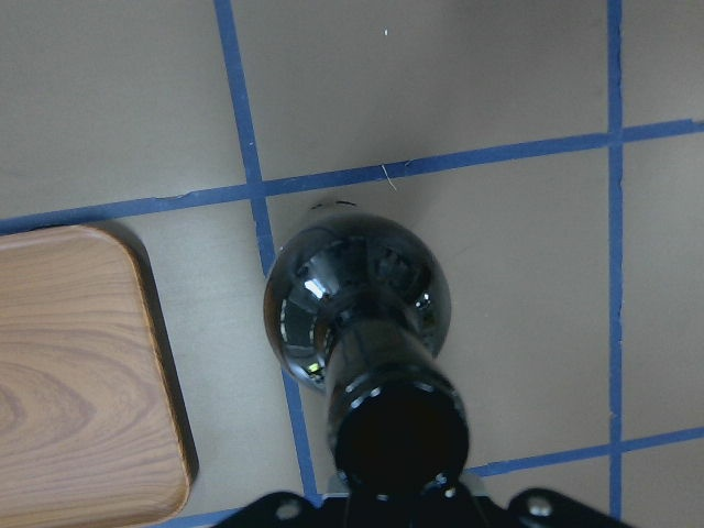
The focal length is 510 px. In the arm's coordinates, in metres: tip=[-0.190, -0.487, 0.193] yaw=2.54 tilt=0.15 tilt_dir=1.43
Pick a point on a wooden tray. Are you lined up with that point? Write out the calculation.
Wooden tray: pixel (94, 457)
Where the gripper would land: (354, 282)
Error right in the image ≈ -0.190 m
Error up in the image ≈ -0.123 m
Image right, in the arm's axes = (cos(yaw), sin(yaw)) = (cos(2.54), sin(2.54)) = (-0.824, 0.566)
Image up, in the arm's axes = (-sin(yaw), cos(yaw)) = (-0.566, -0.824)
Move = error right × image right + error up × image up = -0.190 × (-0.824, 0.566) + (-0.123) × (-0.566, -0.824) = (0.226, -0.006) m
Target = tip + move = (-0.190, -0.487) + (0.226, -0.006) = (0.036, -0.493) m
Length of the move = √(0.226² + (-0.006)²) = 0.226 m
Lined up (within 0.02 m)? 0.226 ≥ 0.02, so no
